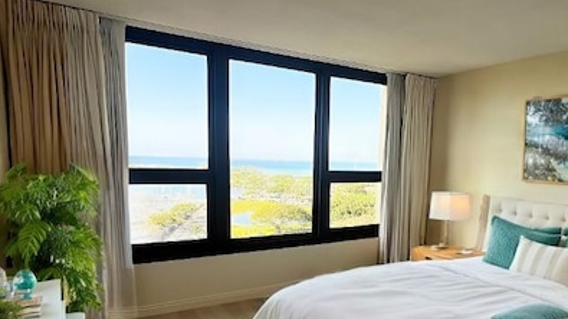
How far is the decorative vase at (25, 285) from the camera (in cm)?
190.6
